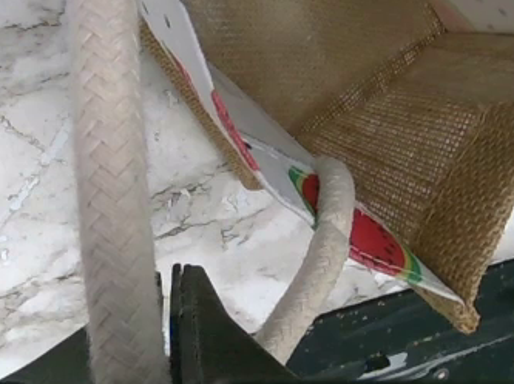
> Tell the distance of the fingers tips to the bag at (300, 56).
about 18.7 cm
